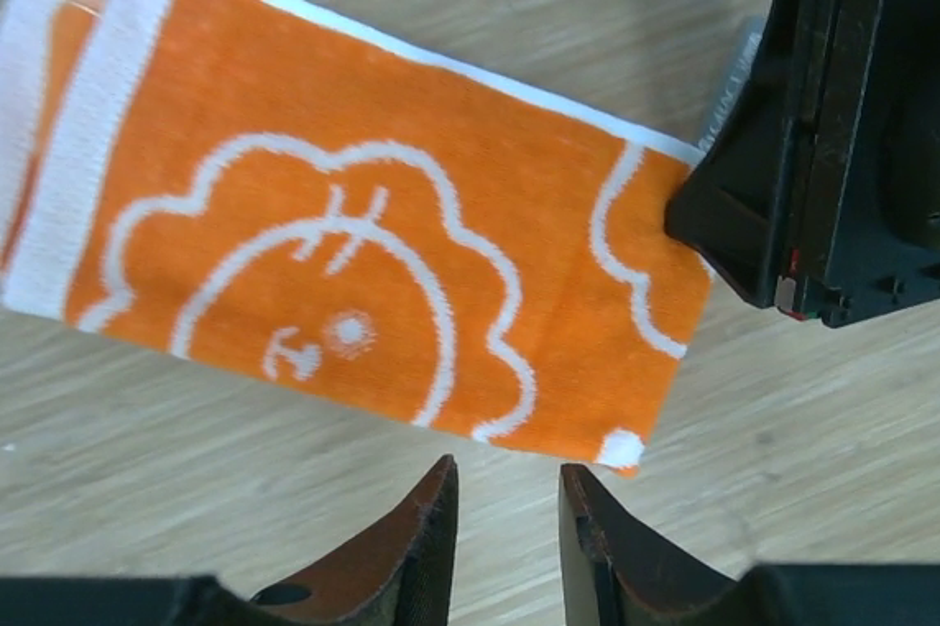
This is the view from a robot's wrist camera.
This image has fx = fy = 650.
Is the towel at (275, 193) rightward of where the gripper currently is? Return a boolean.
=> False
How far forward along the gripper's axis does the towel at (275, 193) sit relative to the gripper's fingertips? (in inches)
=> Around 4.7 inches
